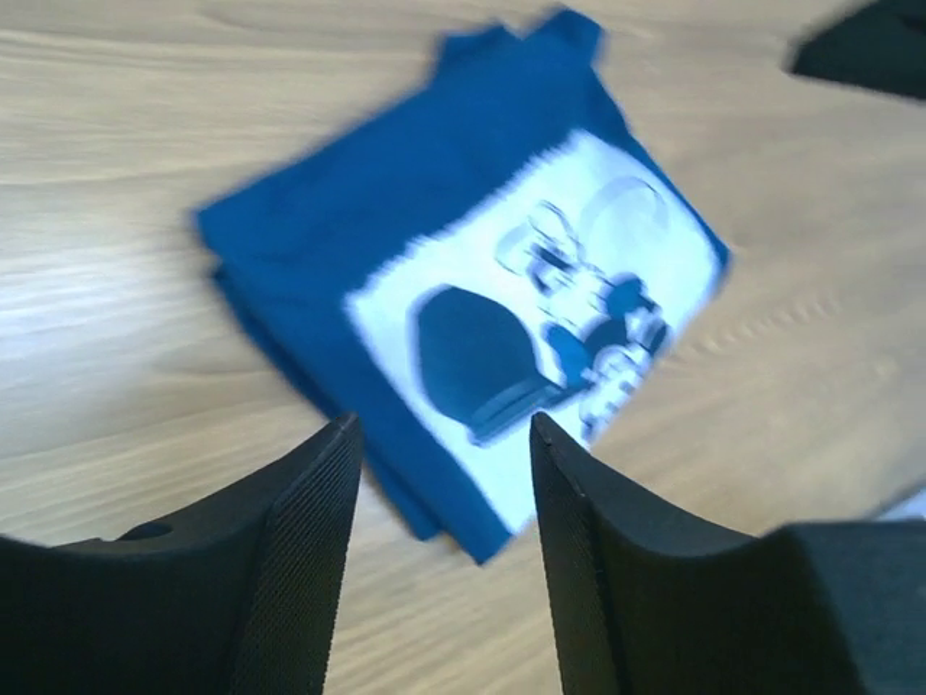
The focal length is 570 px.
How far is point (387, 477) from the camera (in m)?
0.276
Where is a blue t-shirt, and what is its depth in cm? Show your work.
Position in the image: (481, 261)
Opposite edges: (317, 403), (657, 166)
Size in pixels = sqrt((657 - 317)**2 + (403 - 166)**2) = 414 px
Real size ~ 21.6 cm
Distance = focal length * real size / size in pixels = 570 * 21.6 / 414 = 29.7 cm
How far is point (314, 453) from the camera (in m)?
0.110
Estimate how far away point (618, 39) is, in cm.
35.8
